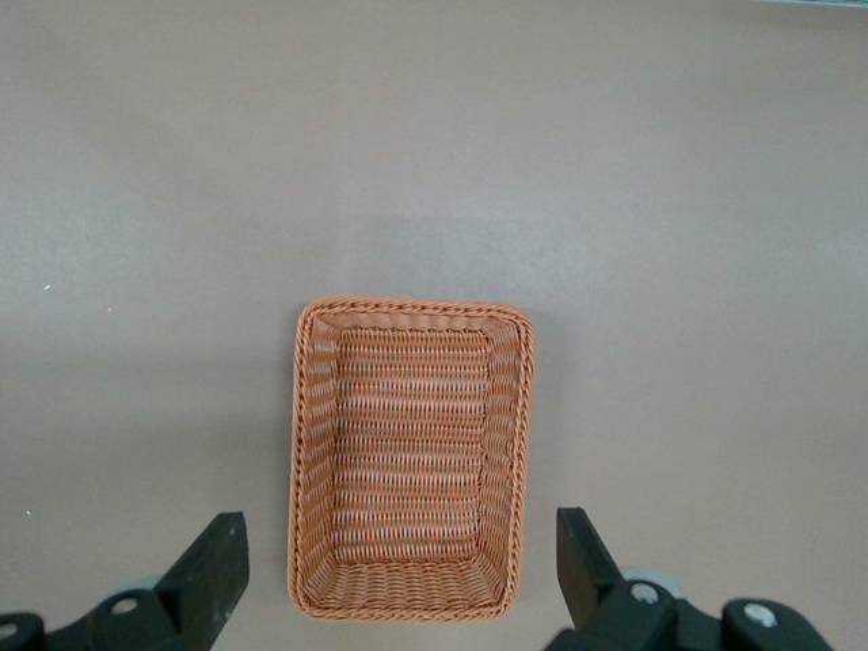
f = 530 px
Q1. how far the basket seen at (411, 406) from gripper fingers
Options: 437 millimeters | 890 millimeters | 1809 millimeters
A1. 437 millimeters

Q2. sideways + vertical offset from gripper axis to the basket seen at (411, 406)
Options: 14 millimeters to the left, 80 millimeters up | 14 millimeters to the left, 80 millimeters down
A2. 14 millimeters to the left, 80 millimeters down

